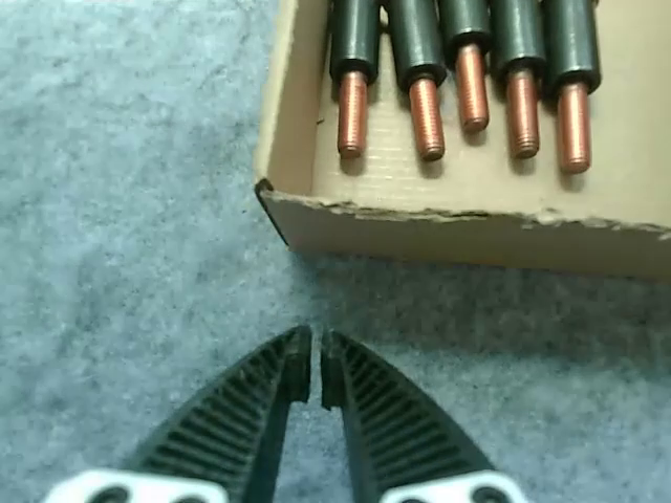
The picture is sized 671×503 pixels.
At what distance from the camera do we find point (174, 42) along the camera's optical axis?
0.194 m

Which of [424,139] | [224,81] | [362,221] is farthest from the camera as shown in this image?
[224,81]

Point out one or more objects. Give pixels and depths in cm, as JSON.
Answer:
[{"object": "cardboard box", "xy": [472, 239], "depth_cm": 13.0}, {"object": "dark sleeve", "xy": [419, 31], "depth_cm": 17.0}]

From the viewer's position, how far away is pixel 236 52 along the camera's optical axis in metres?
0.192

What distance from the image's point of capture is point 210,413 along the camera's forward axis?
9.3 centimetres

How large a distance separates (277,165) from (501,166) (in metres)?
0.088

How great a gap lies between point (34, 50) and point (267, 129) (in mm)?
144

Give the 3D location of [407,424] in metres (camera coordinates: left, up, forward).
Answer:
(-0.012, -0.034, 0.092)

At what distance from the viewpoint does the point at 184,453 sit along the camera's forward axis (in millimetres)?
83

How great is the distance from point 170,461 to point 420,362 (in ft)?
0.296

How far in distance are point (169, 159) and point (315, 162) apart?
0.055 m

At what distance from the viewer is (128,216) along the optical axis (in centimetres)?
17.2

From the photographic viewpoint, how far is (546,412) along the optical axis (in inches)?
5.79

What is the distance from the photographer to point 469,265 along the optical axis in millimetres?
162

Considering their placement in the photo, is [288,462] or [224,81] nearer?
[288,462]

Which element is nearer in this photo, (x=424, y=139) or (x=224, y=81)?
(x=424, y=139)

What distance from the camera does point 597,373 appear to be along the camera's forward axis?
0.492 ft

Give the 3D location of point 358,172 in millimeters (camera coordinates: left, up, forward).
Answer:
(-4, 29, 172)
